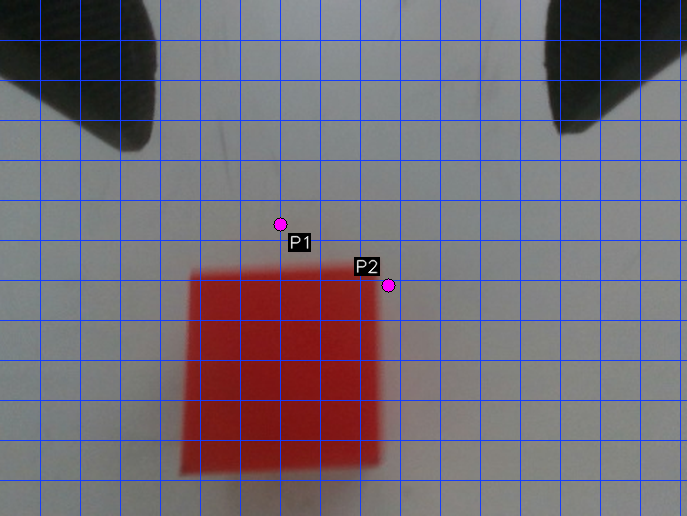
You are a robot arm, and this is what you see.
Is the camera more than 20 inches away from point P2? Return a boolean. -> False
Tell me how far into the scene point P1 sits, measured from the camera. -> ~9.0 inches.
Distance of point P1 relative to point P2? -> ~1.7 inches.
